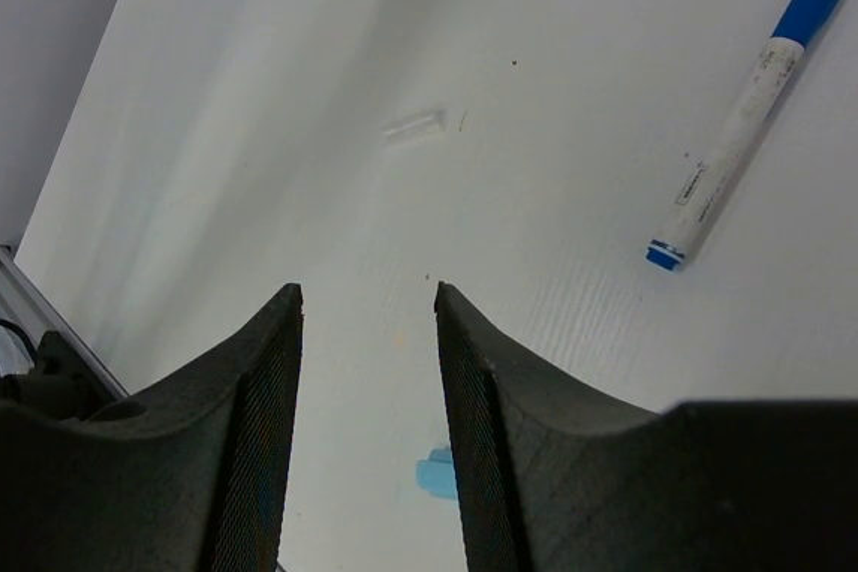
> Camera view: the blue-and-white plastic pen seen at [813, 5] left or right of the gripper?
Right.
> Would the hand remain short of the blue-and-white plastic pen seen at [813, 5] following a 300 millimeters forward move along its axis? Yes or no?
No.
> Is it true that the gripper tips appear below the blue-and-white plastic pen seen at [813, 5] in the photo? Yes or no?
Yes.
